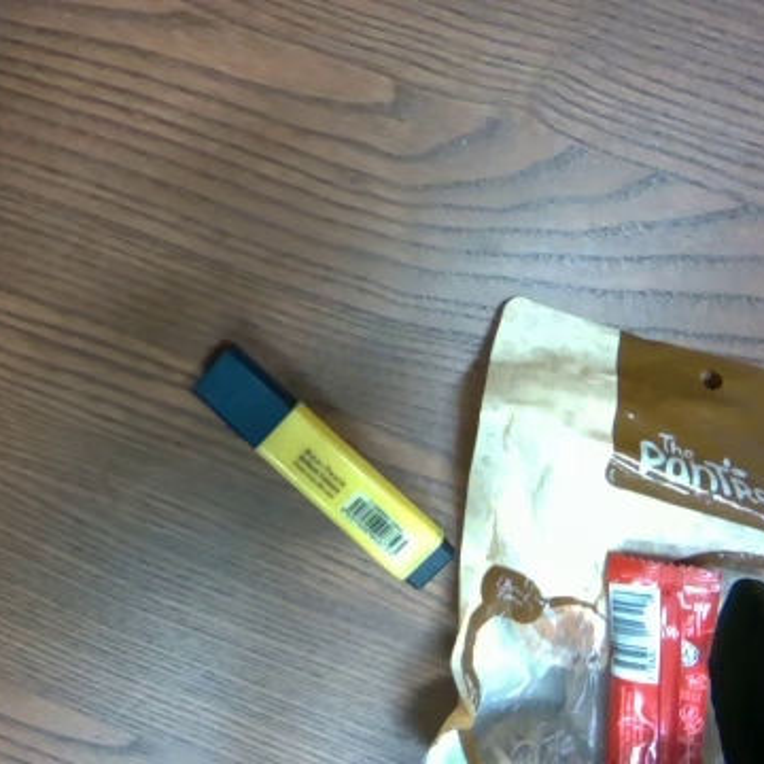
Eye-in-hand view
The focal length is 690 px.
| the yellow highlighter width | 2.4 centimeters |
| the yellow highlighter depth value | 25.4 centimeters |
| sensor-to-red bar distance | 22.9 centimeters |
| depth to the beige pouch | 22.8 centimeters |
